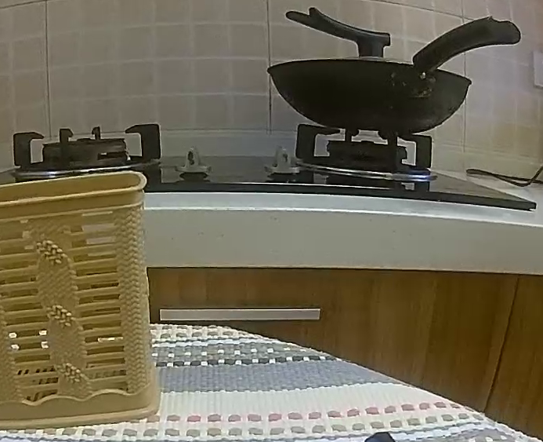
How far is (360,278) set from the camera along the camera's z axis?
17.16 inches

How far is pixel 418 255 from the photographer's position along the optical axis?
42.4cm

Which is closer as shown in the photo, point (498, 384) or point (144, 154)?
point (498, 384)

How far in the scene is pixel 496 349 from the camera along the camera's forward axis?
0.486 m

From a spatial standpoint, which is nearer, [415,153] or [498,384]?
[498,384]

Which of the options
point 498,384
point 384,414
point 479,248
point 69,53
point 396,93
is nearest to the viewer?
point 384,414

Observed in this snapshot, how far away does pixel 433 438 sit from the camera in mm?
269

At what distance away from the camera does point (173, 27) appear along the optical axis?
0.906m

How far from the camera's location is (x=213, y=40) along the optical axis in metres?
0.924

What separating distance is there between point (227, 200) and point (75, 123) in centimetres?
62.7

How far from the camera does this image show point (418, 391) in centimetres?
32.0

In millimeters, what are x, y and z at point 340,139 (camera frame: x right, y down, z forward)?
(109, -127, 740)

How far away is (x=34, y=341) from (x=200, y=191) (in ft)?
0.846

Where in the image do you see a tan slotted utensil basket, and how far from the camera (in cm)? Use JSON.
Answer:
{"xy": [11, 308], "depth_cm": 23.8}

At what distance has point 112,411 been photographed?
271 millimetres

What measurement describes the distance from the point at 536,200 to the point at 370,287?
1.278 ft

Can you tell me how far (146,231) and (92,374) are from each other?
0.483 ft

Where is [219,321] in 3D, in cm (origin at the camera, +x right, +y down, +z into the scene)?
(-4.5, 8.8, 41.8)
